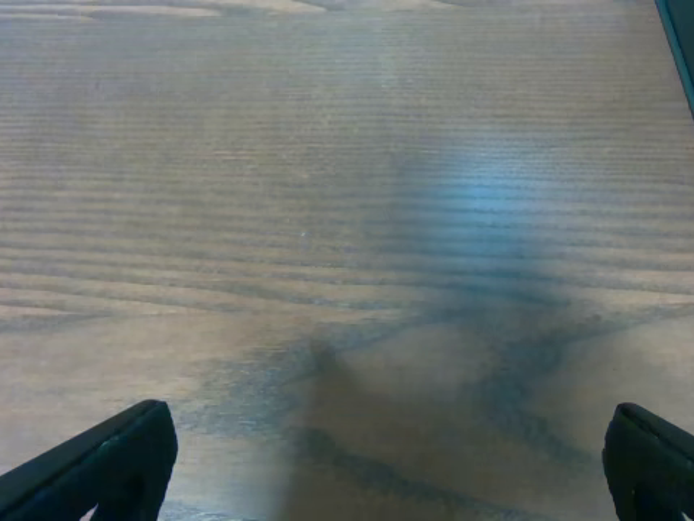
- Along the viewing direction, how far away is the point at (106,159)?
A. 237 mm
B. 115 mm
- A.
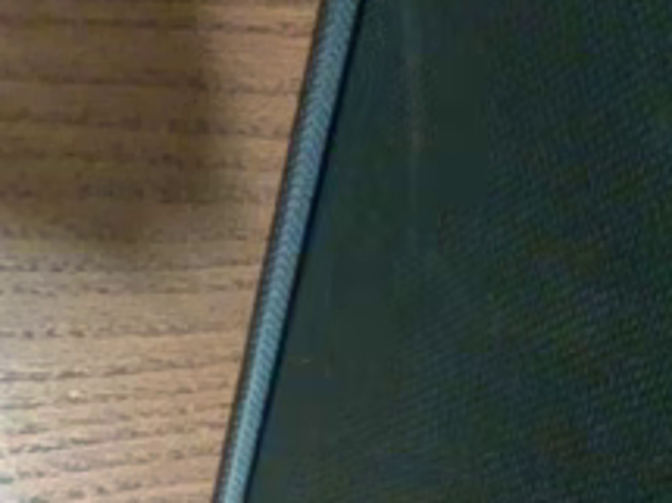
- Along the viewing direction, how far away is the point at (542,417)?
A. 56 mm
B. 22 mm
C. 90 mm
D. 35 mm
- C.
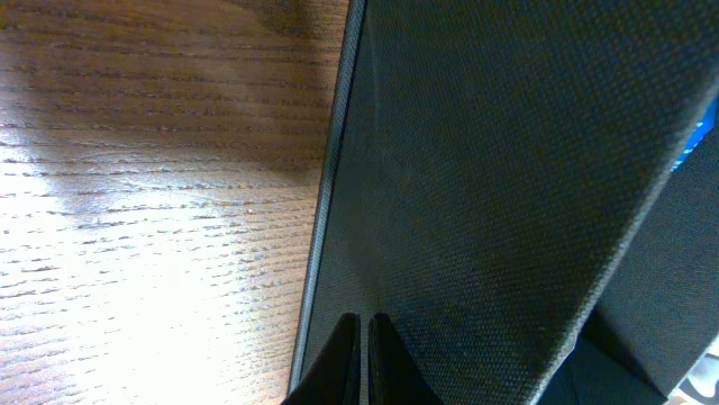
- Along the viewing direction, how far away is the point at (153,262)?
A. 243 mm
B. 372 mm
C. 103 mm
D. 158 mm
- C.
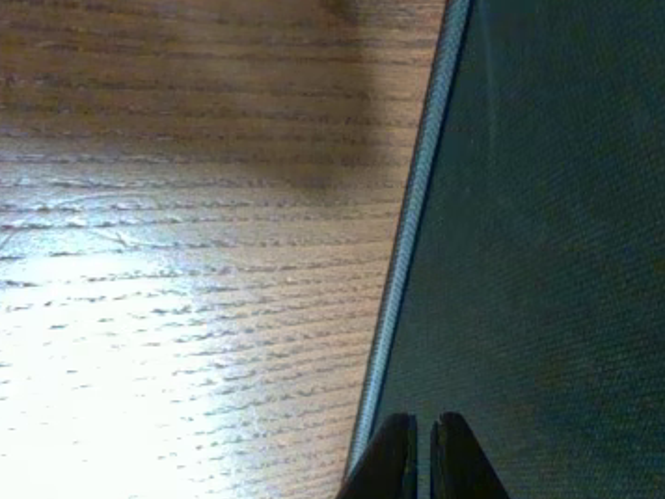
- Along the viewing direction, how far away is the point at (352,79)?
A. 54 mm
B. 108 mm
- B.
